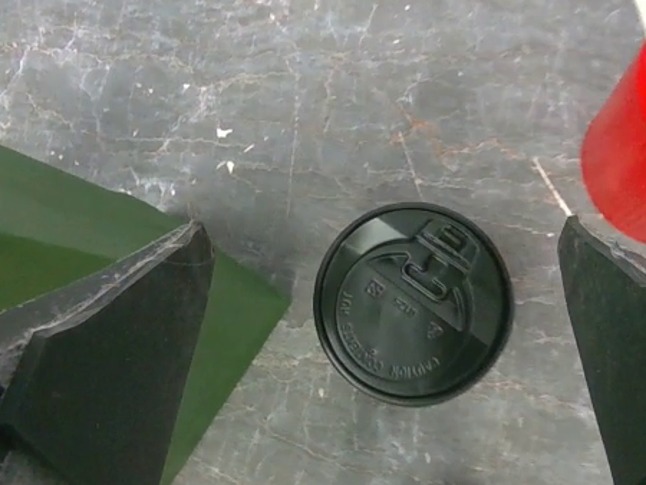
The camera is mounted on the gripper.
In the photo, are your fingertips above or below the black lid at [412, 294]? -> above
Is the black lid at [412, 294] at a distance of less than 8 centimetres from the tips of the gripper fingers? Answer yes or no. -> no
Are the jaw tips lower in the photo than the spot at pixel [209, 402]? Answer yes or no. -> no
